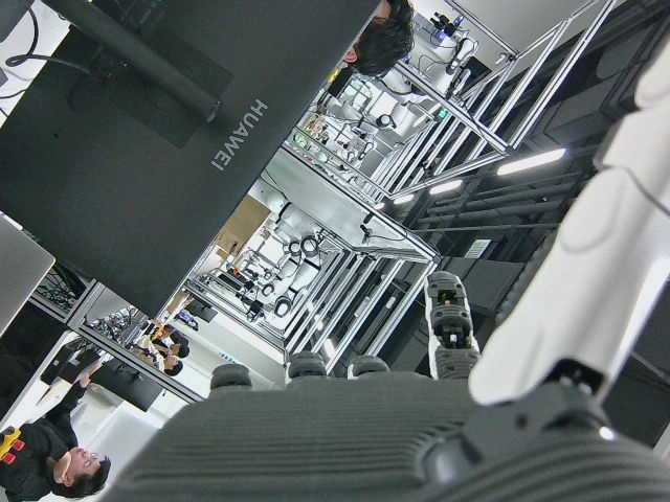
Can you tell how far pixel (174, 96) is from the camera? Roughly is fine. 57cm
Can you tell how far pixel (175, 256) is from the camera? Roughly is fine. 63cm
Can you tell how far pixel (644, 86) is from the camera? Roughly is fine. 9cm
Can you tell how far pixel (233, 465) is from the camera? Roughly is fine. 8cm
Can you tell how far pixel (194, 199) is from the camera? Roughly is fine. 63cm
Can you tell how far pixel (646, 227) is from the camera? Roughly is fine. 8cm
